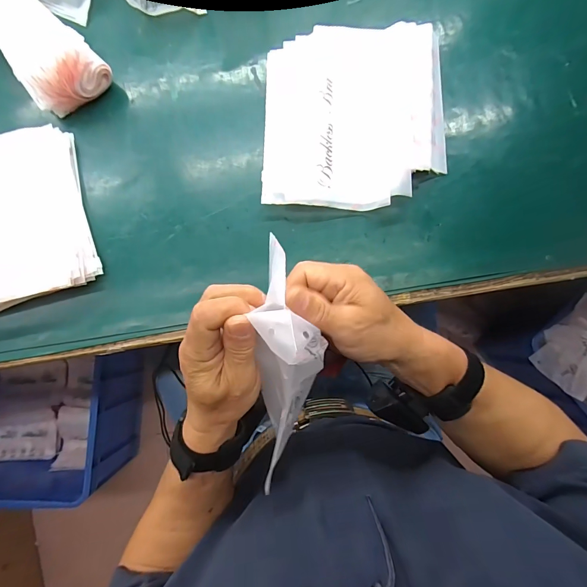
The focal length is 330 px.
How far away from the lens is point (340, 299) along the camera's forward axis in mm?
264

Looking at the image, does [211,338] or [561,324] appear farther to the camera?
[561,324]

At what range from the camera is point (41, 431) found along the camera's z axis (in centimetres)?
104.8

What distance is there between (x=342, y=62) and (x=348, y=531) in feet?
1.583

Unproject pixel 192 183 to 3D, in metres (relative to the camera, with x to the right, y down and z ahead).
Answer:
(-0.121, -0.132, 0.398)

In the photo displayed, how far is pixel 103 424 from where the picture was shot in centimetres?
84.6

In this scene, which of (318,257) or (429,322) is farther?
(429,322)

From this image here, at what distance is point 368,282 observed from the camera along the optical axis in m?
0.266

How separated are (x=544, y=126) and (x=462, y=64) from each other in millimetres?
128

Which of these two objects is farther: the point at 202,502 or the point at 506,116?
the point at 506,116

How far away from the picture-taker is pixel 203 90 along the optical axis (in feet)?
1.369

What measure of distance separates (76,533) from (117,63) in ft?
4.309

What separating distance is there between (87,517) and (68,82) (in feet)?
4.136

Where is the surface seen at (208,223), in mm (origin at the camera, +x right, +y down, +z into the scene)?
(-100, -83, 394)

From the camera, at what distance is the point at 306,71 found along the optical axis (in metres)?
0.408

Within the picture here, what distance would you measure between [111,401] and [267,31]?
0.886 metres

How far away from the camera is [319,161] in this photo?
0.389 metres

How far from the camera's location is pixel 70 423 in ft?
3.371

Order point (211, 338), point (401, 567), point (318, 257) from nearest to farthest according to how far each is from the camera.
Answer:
point (401, 567) < point (211, 338) < point (318, 257)

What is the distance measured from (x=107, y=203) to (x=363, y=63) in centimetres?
35.5

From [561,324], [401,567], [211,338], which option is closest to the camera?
[401,567]

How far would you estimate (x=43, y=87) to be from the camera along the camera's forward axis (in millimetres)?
370

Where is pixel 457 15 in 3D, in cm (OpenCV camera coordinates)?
(21.3, -36.1, 43.1)
